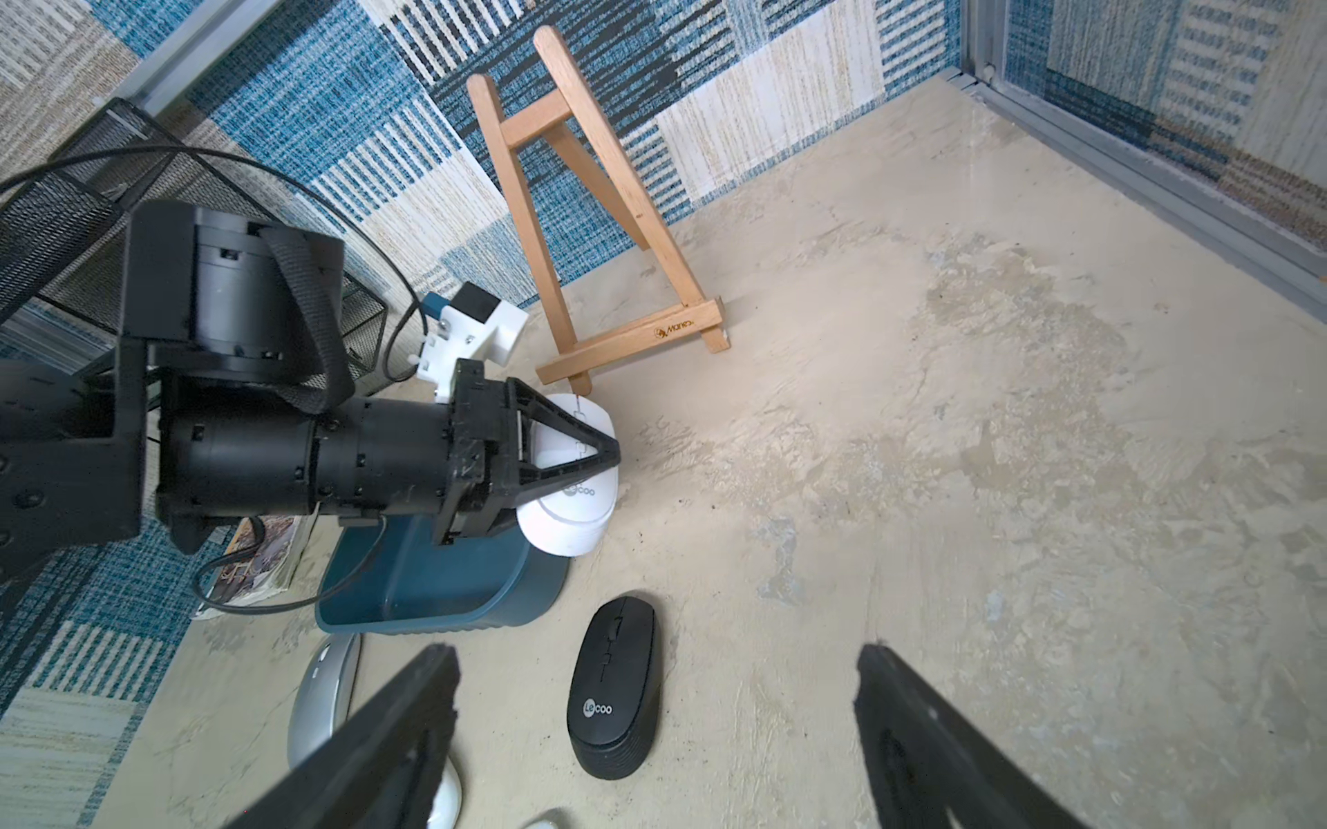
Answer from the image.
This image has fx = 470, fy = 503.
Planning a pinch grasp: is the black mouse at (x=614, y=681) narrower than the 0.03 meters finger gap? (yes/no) No.
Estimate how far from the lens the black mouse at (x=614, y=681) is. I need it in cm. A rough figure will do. 30 centimeters.
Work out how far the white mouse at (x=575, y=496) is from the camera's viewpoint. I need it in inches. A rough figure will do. 11 inches.
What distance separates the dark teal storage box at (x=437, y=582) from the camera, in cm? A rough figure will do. 45 centimeters.
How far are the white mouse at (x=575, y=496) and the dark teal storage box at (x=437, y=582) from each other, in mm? 252 millimeters.
